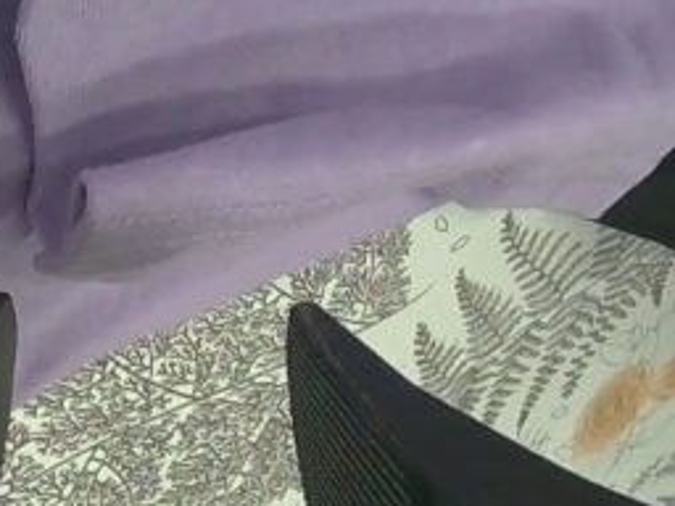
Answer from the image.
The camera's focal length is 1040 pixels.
The z-distance from the camera to the point at 336,43 is 192 mm.
The point at 59,459 appears at a camera distance of 222 mm.
The 3D distance between the point at 35,407 and the point at 172,386 comes to 35 mm.
The point at 610,346 sits 371 mm from the camera.
The estimated distance from the point at 336,80 to the point at 610,346 is 208 mm.
